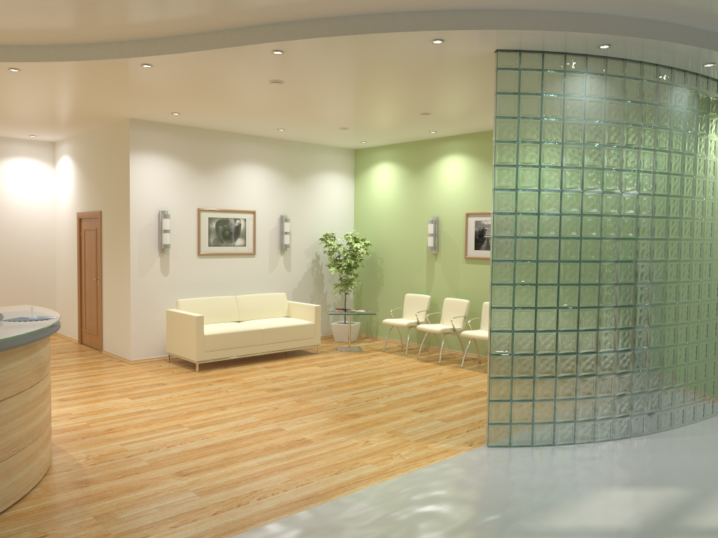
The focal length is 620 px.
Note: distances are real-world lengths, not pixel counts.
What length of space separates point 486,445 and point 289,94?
4.21 m

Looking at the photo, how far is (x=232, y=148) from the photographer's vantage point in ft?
31.1

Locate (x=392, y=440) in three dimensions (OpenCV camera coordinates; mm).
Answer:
(294, 1512, 5483)

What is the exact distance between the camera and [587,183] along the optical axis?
533 cm

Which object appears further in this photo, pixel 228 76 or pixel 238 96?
pixel 238 96

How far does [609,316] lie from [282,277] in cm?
588

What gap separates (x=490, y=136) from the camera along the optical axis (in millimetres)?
9002

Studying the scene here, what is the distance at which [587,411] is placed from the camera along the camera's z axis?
545 centimetres

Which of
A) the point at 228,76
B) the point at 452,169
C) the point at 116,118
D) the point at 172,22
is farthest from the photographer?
the point at 452,169

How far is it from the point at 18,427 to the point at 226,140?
20.0 feet

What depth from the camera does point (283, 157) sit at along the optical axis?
10117 mm

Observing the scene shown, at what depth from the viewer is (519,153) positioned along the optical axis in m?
5.20

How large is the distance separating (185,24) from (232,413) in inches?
143

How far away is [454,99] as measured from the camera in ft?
23.1

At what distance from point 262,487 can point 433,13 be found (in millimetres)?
3706

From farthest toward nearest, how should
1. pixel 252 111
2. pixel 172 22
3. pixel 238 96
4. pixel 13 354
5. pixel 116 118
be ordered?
pixel 116 118 → pixel 252 111 → pixel 238 96 → pixel 172 22 → pixel 13 354

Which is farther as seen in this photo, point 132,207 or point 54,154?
point 54,154

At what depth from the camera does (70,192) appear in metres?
10.2

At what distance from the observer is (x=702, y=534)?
12.4 ft

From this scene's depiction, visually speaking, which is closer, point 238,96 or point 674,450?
point 674,450

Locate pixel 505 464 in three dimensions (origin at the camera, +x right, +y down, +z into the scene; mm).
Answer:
(1161, 1551, 4939)

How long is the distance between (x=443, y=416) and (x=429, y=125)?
4257mm

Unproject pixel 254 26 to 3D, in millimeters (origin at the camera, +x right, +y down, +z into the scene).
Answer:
(-856, -1985, 5079)
